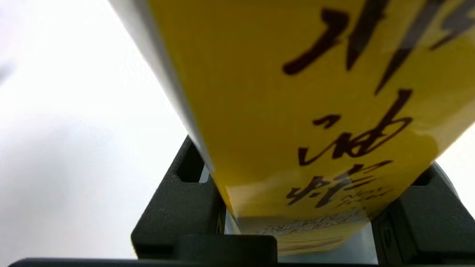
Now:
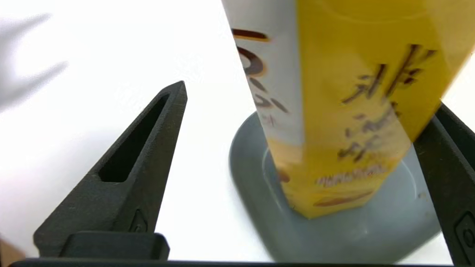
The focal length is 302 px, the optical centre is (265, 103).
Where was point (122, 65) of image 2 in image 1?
[48, 64]
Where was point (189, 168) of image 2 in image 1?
[121, 192]
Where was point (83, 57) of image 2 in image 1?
[2, 56]
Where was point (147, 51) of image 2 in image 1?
[79, 45]
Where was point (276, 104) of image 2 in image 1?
moved
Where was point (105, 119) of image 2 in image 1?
[23, 133]
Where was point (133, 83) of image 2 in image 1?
[60, 85]
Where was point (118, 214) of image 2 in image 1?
on the gripper
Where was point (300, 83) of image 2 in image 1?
moved
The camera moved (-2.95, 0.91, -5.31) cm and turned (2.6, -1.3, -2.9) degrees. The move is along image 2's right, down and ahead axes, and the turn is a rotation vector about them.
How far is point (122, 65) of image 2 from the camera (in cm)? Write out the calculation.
Match in image 1: (48, 64)
Lens distortion: small
Corrected for the turn = (48, 64) rotated by (-2.6, 1.3, 2.9) degrees = (61, 68)
Disparity in x = 61 - 122 = -61 px
Pixels from centre = 61 - 265 = -204 px
Depth = (focal length × move right - pixels from centre × move ahead) / disparity = (302 × (-2.95) - (-204) × (-5.31)) / (-61) = (-890.9 - 1083.24) / (-61) = -1974.14 / (-61) = 32.4 cm
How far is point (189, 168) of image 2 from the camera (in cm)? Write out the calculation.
Match in image 1: (121, 192)
Lens distortion: small
Corrected for the turn = (121, 192) rotated by (-2.6, 1.3, 2.9) degrees = (123, 199)
Disparity in x = 123 - 189 = -66 px
Pixels from centre = 123 - 265 = -142 px
Depth = (focal length × move right - pixels from centre × move ahead) / disparity = (302 × (-2.95) - (-142) × (-5.31)) / (-66) = (-890.9 - 754.02) / (-66) = -1644.92 / (-66) = 24.9 cm
